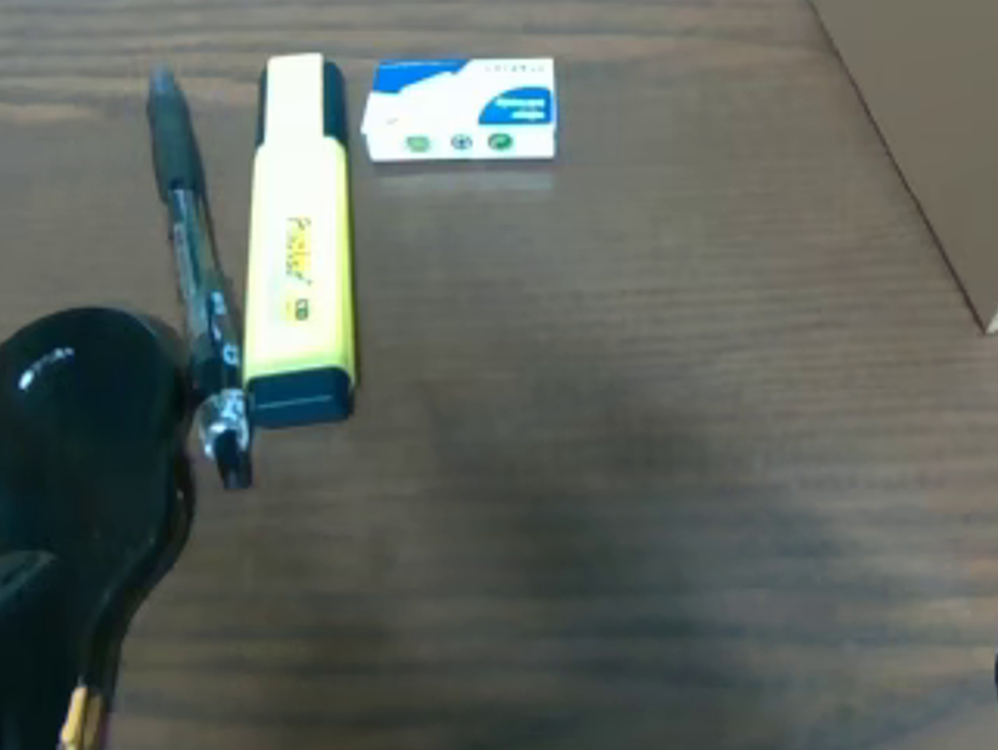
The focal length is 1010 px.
Determine how far the end effector tips are from the dark pen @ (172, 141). Give it in m. Answer in JSON.
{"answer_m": 0.222}
What left-right shift would put the TCP in line with the yellow highlighter? Give it in m. Answer in JSON. Positive means left.
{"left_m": 0.057}
If the hand keeps moving straight where it points, how far until the fingertips are level with the yellow highlighter? Give it in m. Answer in JSON.
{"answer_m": 0.152}
